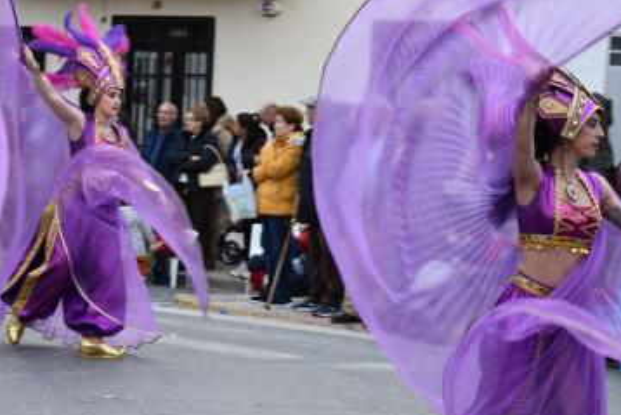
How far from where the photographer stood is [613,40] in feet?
57.4

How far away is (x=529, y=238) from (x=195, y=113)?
33.2 ft

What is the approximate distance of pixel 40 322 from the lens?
10484mm

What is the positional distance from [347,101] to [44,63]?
56.8ft

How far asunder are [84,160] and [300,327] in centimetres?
367

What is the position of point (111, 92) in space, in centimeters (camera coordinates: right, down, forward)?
(-113, -65, 1025)

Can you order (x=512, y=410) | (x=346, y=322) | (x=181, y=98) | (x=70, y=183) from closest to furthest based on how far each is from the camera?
(x=512, y=410) → (x=70, y=183) → (x=346, y=322) → (x=181, y=98)

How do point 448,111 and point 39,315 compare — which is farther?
point 39,315

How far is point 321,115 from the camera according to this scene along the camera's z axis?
21.2ft

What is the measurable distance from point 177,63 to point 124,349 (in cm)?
1190

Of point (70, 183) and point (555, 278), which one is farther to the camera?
point (70, 183)

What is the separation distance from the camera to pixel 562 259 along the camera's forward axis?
21.0 ft

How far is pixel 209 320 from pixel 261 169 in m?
1.61

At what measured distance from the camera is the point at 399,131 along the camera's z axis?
6.43 meters

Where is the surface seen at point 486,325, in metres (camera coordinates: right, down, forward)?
(0.62, 0.41, 6.33)

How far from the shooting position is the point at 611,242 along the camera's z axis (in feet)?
21.4

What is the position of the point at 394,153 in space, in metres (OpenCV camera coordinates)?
(0.30, -0.19, 6.44)

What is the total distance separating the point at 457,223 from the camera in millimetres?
6565

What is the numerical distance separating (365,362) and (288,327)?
2265 mm

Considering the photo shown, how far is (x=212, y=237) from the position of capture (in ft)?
55.2

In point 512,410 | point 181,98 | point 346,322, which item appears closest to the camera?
point 512,410

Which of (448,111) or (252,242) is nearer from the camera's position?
(448,111)

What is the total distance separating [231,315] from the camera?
557 inches
